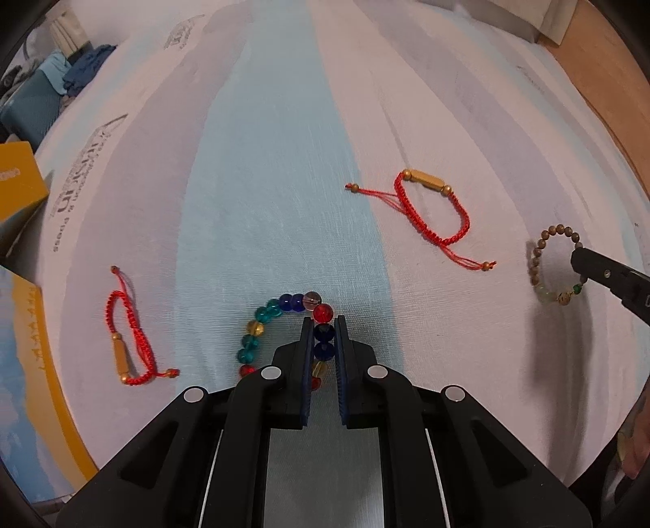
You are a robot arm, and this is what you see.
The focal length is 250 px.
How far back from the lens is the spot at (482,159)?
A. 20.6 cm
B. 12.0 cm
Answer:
A
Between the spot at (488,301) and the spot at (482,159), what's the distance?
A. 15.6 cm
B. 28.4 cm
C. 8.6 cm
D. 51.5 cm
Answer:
A
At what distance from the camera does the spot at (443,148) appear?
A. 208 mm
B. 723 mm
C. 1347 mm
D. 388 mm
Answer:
A
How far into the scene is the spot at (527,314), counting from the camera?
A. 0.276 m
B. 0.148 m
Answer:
B
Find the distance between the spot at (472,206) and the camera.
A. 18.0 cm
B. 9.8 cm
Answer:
A
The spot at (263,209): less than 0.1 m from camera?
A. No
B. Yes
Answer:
A
